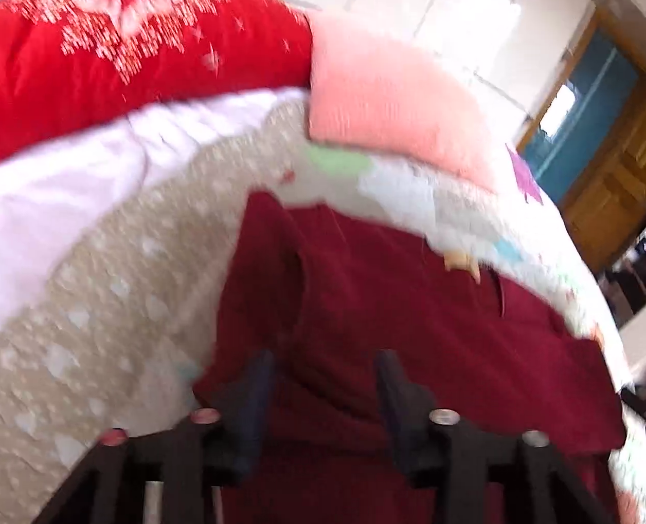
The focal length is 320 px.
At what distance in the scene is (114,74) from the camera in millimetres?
229

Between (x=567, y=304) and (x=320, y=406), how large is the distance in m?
0.401

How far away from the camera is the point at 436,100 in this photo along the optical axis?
40.5cm

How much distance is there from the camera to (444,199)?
40.4 centimetres

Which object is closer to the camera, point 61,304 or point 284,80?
point 61,304

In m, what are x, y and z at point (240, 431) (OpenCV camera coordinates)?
(-0.021, 0.043, 0.071)

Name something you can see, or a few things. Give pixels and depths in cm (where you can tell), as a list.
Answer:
- pink pillow [389,96]: 38.1 cm
- quilted bedspread [85,307]: 14.1 cm
- red blanket [95,60]: 19.9 cm
- dark red garment [404,317]: 19.4 cm
- wooden door [630,163]

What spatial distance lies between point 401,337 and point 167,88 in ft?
1.227

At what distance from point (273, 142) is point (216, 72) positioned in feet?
0.465

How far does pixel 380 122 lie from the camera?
387 mm

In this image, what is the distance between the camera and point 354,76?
0.383 meters

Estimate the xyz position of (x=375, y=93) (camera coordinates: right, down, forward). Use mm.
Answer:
(70, -227, 378)

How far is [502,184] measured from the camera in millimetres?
499

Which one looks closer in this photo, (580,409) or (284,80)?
(580,409)

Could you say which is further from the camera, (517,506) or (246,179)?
(246,179)

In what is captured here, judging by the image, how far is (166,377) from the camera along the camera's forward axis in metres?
0.142

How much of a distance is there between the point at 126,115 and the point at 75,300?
0.273 m

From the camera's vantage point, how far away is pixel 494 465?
0.058 m
